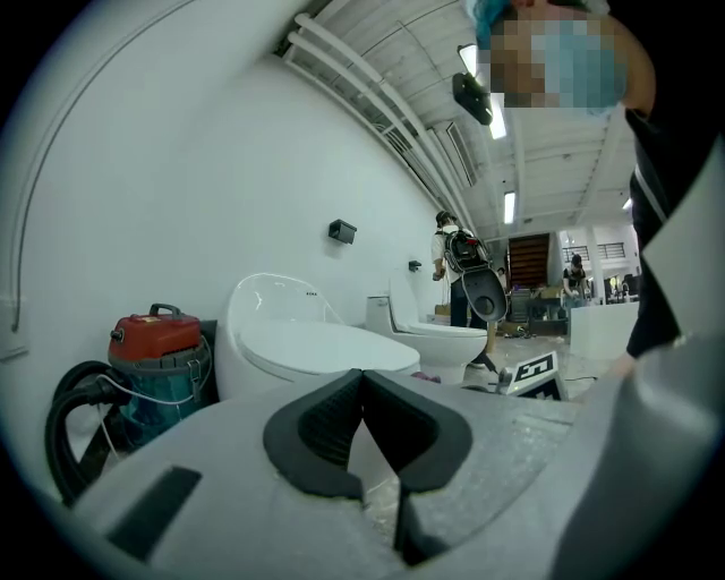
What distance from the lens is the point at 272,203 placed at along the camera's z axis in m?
0.86

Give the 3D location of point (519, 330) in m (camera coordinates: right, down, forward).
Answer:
(3.736, 1.017, 3.184)

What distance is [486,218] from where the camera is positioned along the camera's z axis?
11.865 feet

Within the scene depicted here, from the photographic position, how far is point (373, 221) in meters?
1.54

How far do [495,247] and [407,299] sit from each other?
5.52 meters

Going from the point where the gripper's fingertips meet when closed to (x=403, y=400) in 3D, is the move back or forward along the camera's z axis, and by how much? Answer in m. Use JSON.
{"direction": "back", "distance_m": 0.039}

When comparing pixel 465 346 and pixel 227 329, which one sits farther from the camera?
pixel 465 346

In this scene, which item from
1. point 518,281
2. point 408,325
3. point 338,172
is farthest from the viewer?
point 518,281

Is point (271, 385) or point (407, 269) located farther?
point (407, 269)

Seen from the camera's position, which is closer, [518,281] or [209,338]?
[209,338]

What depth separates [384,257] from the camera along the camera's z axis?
162.9 cm

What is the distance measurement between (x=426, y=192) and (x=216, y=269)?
300.8 cm

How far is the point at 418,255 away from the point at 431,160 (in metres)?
1.41

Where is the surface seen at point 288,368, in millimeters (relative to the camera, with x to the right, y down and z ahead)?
(-111, 120, 228)

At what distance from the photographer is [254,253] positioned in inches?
31.34

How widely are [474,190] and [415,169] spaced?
1.55 metres

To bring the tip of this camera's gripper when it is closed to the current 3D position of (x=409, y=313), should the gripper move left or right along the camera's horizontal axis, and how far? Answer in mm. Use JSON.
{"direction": "right", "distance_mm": 316}

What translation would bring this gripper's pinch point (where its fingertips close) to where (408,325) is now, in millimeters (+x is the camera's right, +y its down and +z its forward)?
(266, 177, 893)

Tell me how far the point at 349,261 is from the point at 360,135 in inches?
57.54

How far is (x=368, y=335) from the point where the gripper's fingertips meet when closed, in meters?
0.37

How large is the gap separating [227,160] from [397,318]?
1.35 metres

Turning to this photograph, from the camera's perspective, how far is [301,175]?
1001 mm

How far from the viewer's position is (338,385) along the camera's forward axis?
8.6cm

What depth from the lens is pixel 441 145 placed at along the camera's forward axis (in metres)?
1.77

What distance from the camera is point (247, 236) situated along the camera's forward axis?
0.77 m

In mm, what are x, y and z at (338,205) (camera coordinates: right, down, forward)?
(-192, -633, 1231)

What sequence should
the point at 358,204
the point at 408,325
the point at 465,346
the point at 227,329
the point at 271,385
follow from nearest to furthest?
the point at 271,385 < the point at 227,329 < the point at 465,346 < the point at 408,325 < the point at 358,204
